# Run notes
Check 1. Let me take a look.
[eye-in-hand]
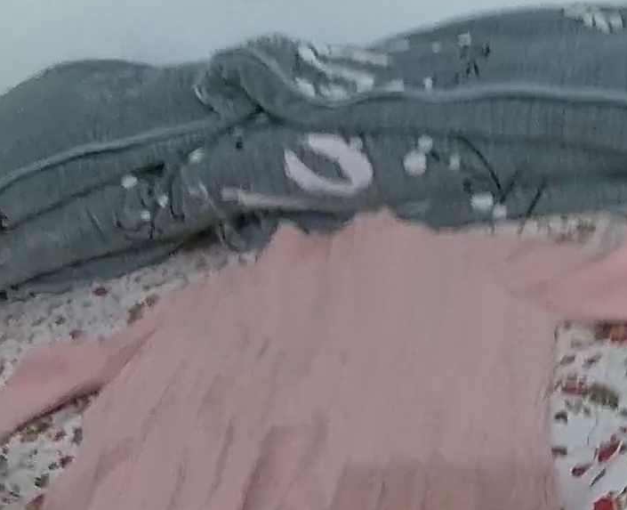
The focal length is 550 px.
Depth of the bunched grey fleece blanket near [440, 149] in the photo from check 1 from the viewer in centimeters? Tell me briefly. 55.0 centimetres.
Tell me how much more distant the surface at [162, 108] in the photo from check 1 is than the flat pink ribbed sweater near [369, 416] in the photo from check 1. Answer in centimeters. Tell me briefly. Estimated 39.6 centimetres.
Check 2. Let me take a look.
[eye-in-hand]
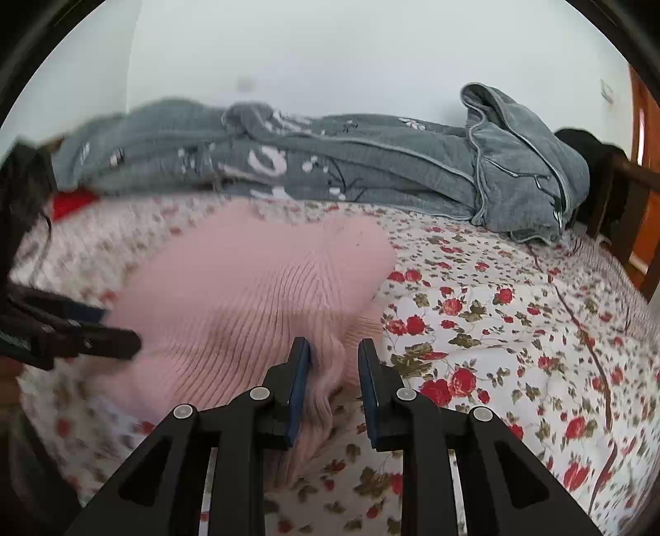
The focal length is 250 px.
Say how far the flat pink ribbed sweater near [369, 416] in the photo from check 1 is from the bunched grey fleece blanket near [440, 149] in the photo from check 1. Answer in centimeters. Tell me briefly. Close to 33.0 centimetres.
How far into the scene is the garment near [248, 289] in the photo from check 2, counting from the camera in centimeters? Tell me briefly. Estimated at 15.8 centimetres.
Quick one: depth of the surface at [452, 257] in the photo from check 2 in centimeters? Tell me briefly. Looks like 34.3 centimetres.
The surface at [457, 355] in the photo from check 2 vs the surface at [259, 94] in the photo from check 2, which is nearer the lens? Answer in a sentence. I'd say the surface at [457, 355] in the photo from check 2.
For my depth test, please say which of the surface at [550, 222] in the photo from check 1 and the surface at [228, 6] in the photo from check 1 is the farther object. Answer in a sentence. The surface at [228, 6] in the photo from check 1 is further away.
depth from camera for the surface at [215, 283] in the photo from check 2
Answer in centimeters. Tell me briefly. 16.2 centimetres from the camera.
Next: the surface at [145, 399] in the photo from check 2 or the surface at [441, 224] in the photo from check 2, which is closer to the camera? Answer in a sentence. The surface at [145, 399] in the photo from check 2 is nearer the lens.
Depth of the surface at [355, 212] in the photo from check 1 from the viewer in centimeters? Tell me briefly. Somewhere near 59.8 centimetres.
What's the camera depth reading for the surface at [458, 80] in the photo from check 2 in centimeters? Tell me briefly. Roughly 57.0 centimetres.
